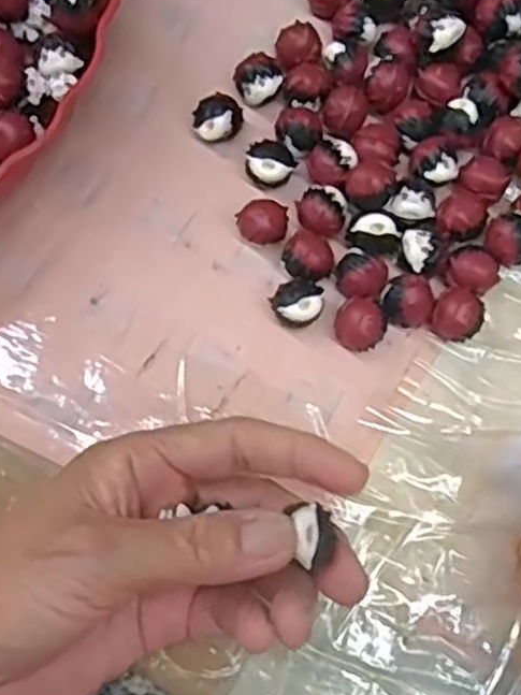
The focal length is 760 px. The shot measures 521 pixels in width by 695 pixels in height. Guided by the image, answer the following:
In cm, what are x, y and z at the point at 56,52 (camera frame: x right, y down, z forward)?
(-8.0, -11.6, 29.9)

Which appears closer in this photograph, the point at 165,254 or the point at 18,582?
the point at 18,582

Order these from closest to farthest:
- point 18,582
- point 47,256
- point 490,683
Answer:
point 18,582 → point 490,683 → point 47,256

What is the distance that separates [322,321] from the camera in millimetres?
305

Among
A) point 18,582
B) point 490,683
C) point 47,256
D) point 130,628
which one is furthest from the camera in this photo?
point 47,256

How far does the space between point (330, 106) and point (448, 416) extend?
0.13 m

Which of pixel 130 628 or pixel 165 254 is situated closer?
pixel 130 628

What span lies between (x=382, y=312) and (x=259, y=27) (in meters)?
0.15

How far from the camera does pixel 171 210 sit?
0.32 m

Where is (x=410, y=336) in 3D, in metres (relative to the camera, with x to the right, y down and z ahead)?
(0.060, -0.004, 0.304)

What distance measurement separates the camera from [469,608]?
0.908ft

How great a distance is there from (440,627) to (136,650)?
109 millimetres

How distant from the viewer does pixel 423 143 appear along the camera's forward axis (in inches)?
12.25

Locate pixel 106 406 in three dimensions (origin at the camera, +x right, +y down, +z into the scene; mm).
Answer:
(-59, 23, 291)

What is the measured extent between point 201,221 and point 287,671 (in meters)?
0.18

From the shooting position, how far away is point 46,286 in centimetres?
30.4

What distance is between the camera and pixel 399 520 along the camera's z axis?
11.12 inches

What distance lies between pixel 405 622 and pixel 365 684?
0.03 meters

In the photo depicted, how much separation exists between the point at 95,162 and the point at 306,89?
0.09m

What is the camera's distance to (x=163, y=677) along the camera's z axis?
270mm

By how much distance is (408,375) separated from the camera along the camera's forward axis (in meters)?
0.30

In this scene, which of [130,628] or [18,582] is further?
[130,628]

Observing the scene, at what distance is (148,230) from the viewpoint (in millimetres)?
312
